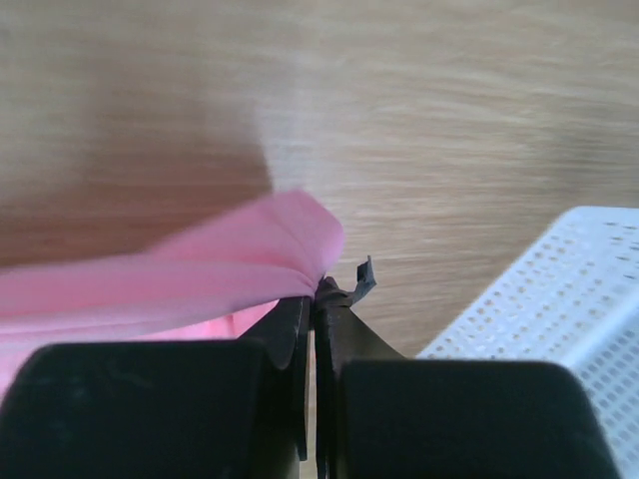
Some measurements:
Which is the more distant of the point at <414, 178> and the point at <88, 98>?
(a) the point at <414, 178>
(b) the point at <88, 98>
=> (a)
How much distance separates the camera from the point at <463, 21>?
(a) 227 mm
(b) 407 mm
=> (a)
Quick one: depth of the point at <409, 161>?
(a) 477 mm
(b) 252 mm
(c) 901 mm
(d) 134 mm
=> (b)
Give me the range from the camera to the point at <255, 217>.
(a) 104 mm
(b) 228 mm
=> (b)
